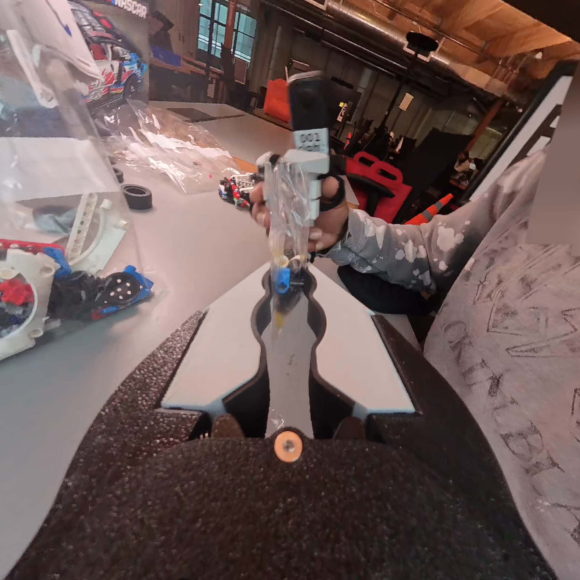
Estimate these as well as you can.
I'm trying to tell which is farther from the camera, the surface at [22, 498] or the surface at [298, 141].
the surface at [298, 141]
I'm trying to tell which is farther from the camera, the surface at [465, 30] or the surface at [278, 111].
the surface at [465, 30]
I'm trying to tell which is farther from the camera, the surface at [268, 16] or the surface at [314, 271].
the surface at [268, 16]
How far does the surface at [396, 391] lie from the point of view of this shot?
67 millimetres
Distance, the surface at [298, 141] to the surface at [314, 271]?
242 millimetres
